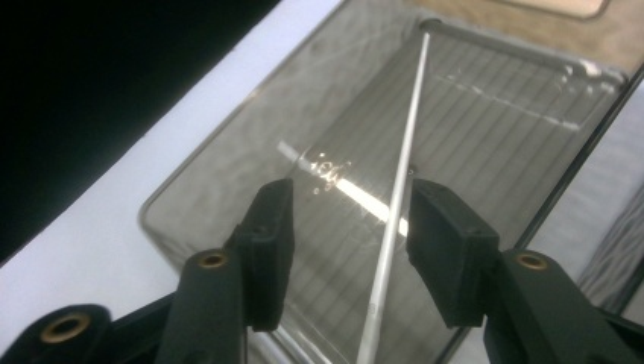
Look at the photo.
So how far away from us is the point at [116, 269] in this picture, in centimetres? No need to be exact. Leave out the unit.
26
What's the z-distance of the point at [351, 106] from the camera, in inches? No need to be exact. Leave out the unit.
10
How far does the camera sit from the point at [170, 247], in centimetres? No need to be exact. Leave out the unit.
17
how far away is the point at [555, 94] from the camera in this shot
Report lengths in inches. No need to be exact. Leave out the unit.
8
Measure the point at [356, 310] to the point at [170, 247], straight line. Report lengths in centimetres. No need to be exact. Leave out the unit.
11
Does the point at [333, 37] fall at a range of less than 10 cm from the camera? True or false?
false
